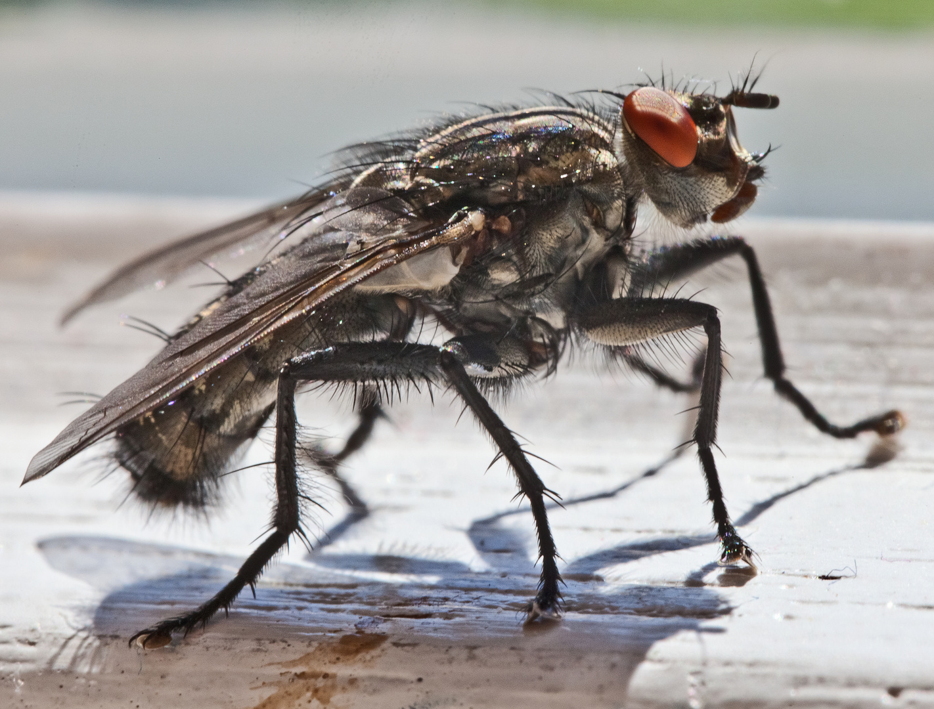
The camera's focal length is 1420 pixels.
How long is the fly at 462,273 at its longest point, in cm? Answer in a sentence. The longest side of the fly at 462,273 is approximately 1.2 cm.
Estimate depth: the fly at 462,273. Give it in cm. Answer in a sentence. The estimated depth of the fly at 462,273 from the camera is 2.2 cm.
